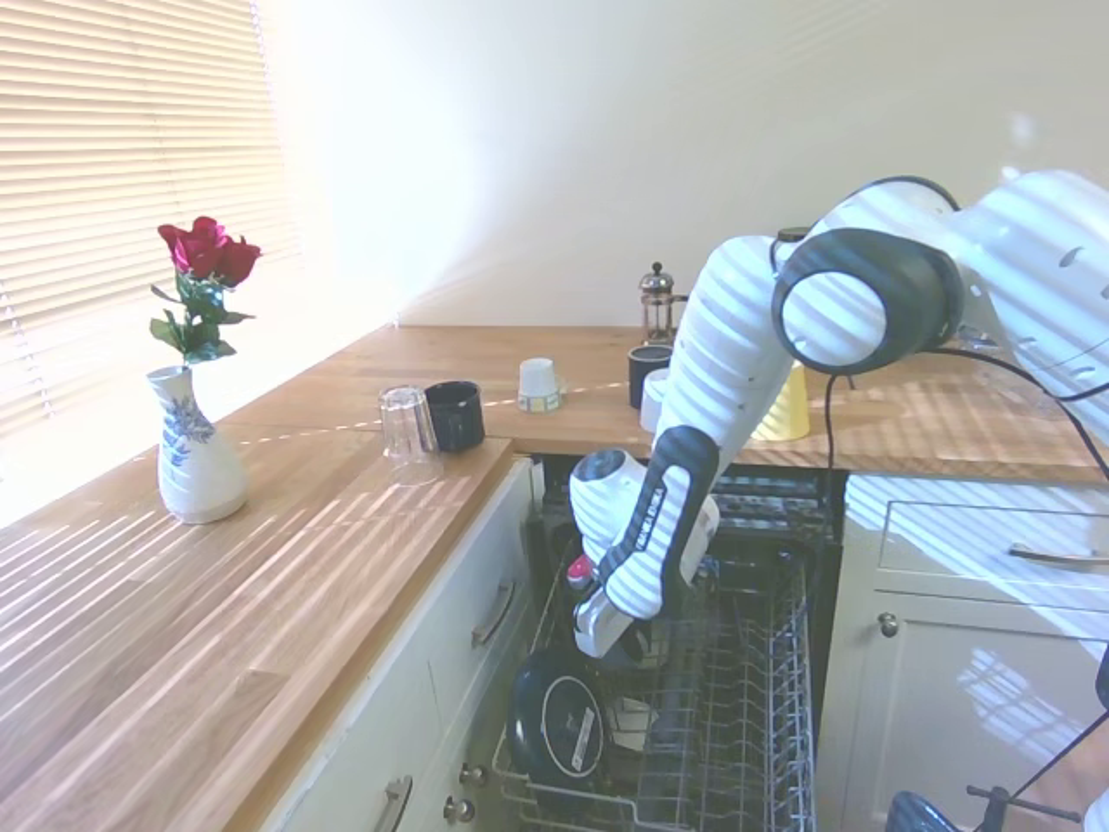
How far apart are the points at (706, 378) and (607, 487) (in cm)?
20.7
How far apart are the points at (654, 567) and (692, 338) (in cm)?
24.7
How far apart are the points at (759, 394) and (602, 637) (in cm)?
40.8
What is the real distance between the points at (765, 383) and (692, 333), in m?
0.09
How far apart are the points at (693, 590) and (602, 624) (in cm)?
18.9
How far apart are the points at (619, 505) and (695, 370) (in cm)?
22.2
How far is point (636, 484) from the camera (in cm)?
81.9
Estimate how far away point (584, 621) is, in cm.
87.7
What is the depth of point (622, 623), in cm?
92.1
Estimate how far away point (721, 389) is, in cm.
66.1
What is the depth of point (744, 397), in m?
0.66
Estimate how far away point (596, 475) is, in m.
0.82
